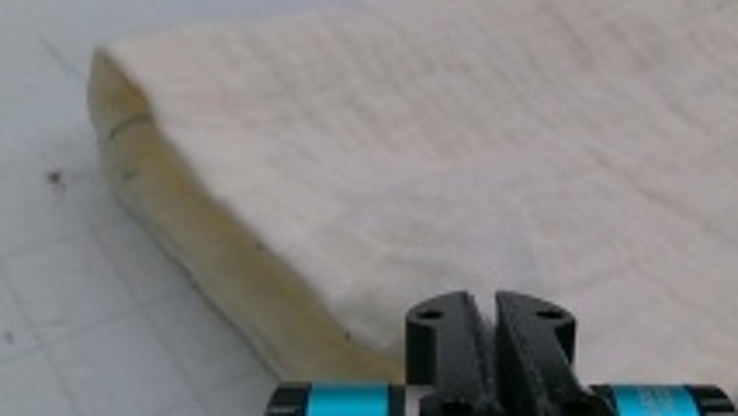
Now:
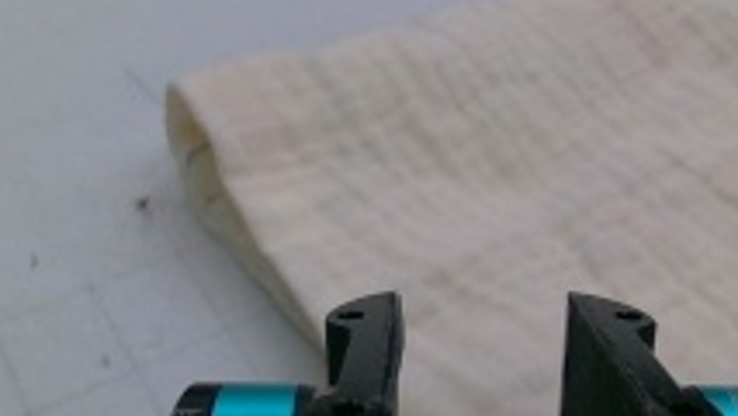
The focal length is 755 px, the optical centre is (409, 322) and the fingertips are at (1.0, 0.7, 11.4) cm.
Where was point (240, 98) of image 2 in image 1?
[178, 63]
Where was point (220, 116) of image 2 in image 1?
[157, 76]
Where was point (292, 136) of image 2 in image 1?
[234, 103]
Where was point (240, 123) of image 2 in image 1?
[180, 85]
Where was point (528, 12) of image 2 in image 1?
[463, 4]
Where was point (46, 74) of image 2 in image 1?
out of view
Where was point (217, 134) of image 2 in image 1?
[156, 95]
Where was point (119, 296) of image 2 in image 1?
[26, 270]
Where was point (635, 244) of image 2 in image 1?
[572, 223]
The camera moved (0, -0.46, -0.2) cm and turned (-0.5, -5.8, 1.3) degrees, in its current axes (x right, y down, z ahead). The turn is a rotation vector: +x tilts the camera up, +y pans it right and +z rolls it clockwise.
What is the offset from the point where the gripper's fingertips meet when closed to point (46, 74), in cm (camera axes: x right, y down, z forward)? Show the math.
In image 1: out of view, so can't triangulate
Estimated depth ≈ 20.1 cm
Right of the camera = (x − centre x) × depth ÷ focal length = (46 − 409) × 20.1 ÷ 755 = -9.7 cm
Down from the camera = (y − centre y) × depth ÷ focal length = (74 − 322) × 20.1 ÷ 755 = -6.6 cm
Offset = (right, down, depth) − fingertips = (-9.7, -6.6, 20.1) − (1.0, 0.7, 11.4) = (-10.7, -7.3, 8.7) cm
Between the fingers? no
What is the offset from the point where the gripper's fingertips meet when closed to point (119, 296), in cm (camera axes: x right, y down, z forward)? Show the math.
In image 1: (26, 270)
Lens distortion: small
Without the rotation = (26, 270) rotated by (0.5, 5.8, -1.3) degrees = (116, 273)
Shift in y = 273 − 296 = -23 px
Pixels from centre = 273 − 322 = -49 px
Depth = (focal length × move down − pixels from centre × move ahead) ÷ shift = (755 × (-0.46) − (-49) × (-0.2)) ÷ (-23) = (-347.3 − 9.8) ÷ (-23) = -357.1 ÷ (-23) = 15.5 cm
Right of the camera = (x − centre x) × depth ÷ focal length = (119 − 409) × 15.5 ÷ 755 = -6.0 cm
Down from the camera = (y − centre y) × depth ÷ focal length = (296 − 322) × 15.5 ÷ 755 = -0.5 cm
Offset = (right, down, depth) − fingertips = (-6.0, -0.5, 15.5) − (1.0, 0.7, 11.4) = (-7.0, -1.2, 4.1) cm
Between the fingers? no
